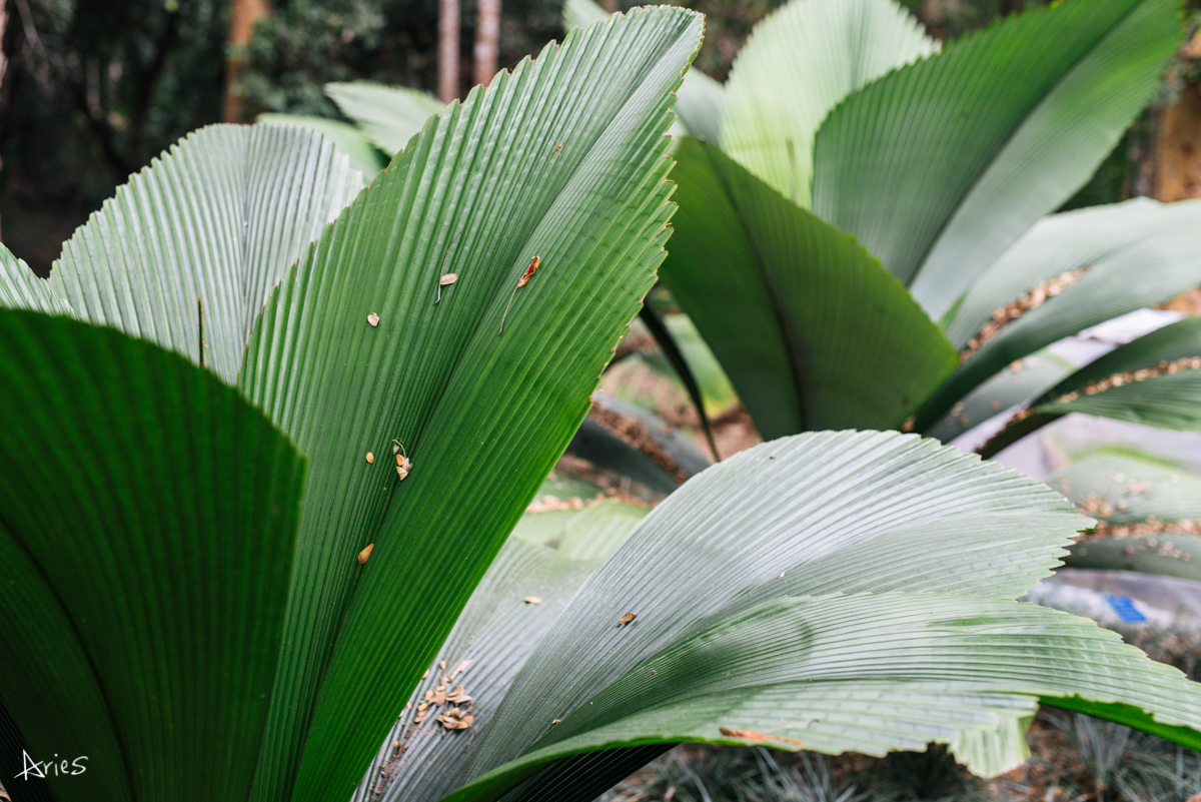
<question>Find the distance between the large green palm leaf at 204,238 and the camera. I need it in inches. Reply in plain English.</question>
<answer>The depth of the large green palm leaf at 204,238 is 40.8in.</answer>
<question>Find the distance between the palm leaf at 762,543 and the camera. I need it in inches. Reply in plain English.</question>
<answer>The depth of the palm leaf at 762,543 is 37.4in.</answer>
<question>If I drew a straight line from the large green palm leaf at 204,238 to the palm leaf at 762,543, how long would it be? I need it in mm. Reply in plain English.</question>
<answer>The segment joining the large green palm leaf at 204,238 and the palm leaf at 762,543 has a length of 786mm.</answer>
